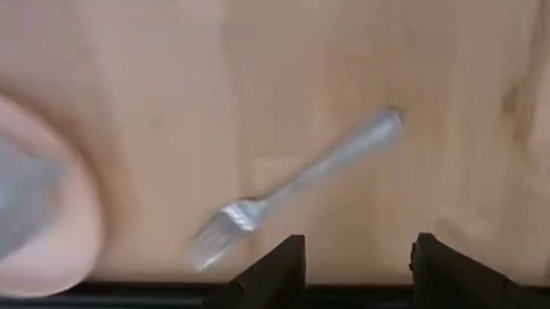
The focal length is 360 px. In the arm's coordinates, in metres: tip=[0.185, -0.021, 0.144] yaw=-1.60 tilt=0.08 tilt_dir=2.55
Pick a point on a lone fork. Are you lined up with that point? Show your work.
Lone fork: at (287, 191)
Spot straight below the gripper: (353, 129)
Gap right in the picture ≈ -0.049 m
Gap up in the picture ≈ -0.048 m
Picture right, in the arm's axes = (cos(yaw), sin(yaw)) = (cos(-1.60), sin(-1.60)) = (-0.029, -1.000)
Picture up, in the arm's axes = (-sin(yaw), cos(yaw)) = (1.000, -0.029)
Move = gap right × picture right + gap up × picture up = -0.049 × (-0.029, -1.000) + (-0.048) × (1.000, -0.029) = (-0.047, 0.050) m
New position = tip + move = (0.185, -0.021) + (-0.047, 0.050) = (0.138, 0.029) m
Distance to move = √((-0.047)² + 0.050²) = 0.069 m
Lined up (within 0.02 m)? 0.069 ≥ 0.02, so no
